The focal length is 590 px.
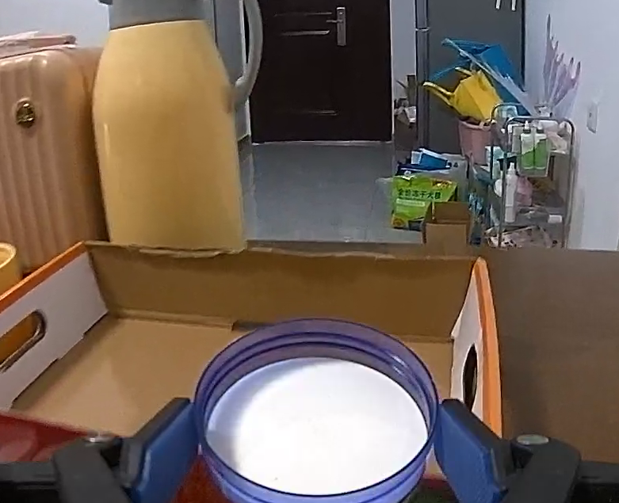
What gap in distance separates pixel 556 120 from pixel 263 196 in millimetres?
2099

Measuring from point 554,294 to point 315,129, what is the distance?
441.6cm

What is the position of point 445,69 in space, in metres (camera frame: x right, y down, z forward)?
(0.656, -0.891, 2.732)

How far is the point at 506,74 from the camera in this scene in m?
2.47

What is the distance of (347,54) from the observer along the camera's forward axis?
4.52 metres

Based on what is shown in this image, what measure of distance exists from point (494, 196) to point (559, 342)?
1.85 m

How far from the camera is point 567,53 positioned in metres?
1.96

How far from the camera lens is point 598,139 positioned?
1648 millimetres

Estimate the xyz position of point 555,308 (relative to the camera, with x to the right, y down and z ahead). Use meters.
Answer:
(0.215, 0.049, 0.484)

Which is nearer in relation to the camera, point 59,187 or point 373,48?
point 59,187

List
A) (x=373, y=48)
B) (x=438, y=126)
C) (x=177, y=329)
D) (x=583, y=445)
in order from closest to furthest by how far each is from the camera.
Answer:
(x=583, y=445) → (x=177, y=329) → (x=438, y=126) → (x=373, y=48)

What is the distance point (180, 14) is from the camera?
50.2cm

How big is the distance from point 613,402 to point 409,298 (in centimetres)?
16.9

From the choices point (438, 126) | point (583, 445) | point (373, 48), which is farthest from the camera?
point (373, 48)

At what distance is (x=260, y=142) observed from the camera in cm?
496.6

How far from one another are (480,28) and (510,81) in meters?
0.73

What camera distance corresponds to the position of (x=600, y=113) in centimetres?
162.2

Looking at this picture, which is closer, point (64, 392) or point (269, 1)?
point (64, 392)

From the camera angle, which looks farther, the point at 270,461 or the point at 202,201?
the point at 202,201

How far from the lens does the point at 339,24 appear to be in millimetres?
4454

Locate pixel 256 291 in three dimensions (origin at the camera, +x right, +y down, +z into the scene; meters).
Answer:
(-0.042, 0.031, 0.461)

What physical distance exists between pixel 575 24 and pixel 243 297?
1862 mm

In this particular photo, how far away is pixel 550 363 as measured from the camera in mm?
406
